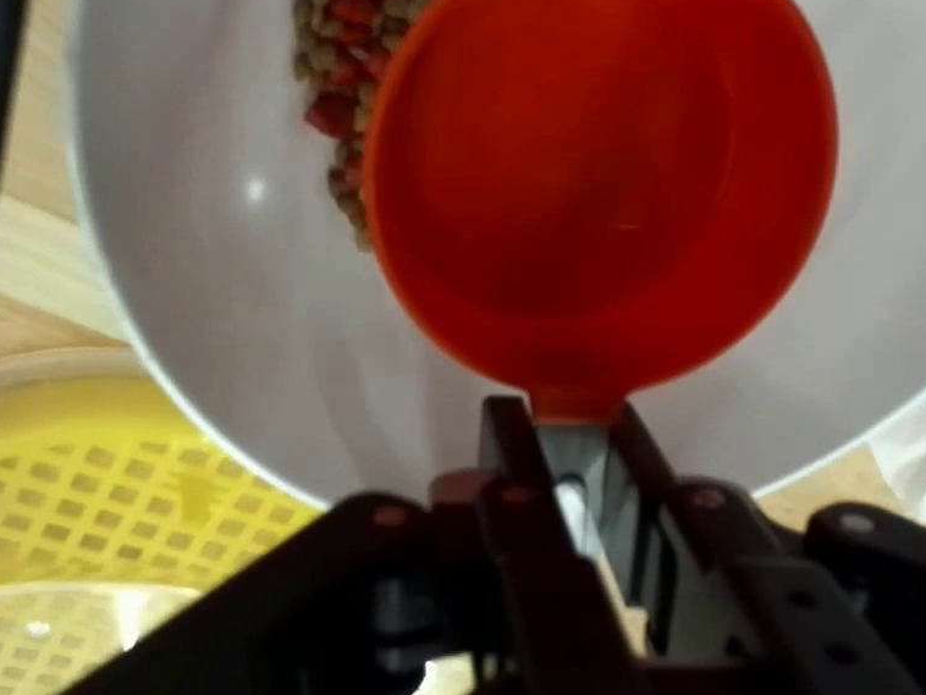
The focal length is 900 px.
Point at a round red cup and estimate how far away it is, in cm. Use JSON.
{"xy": [600, 160], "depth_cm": 18.0}
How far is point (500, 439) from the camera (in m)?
0.150
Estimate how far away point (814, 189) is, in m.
0.157
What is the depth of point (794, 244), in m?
0.162
